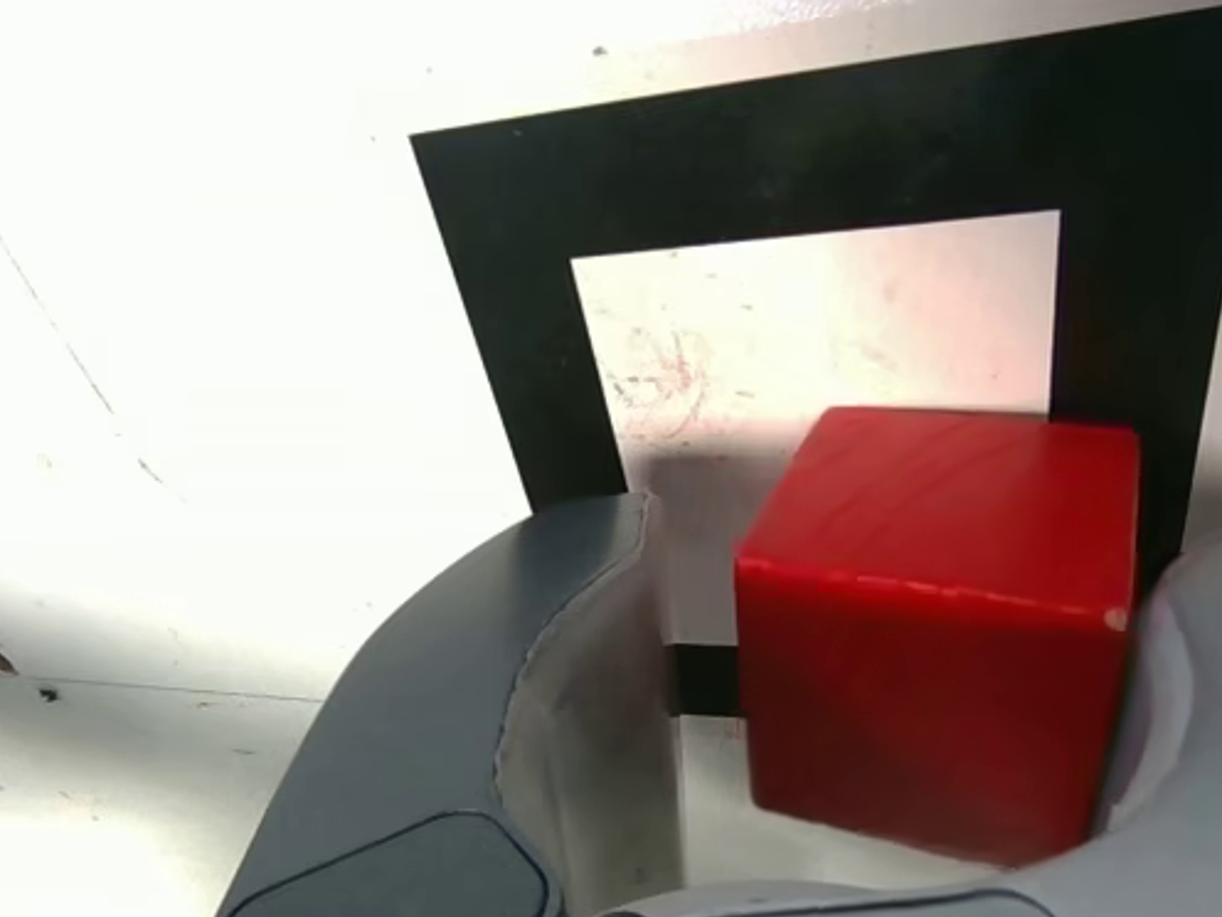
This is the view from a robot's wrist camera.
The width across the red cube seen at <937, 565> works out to 0.041 m.
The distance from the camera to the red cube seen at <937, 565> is 0.103 m.
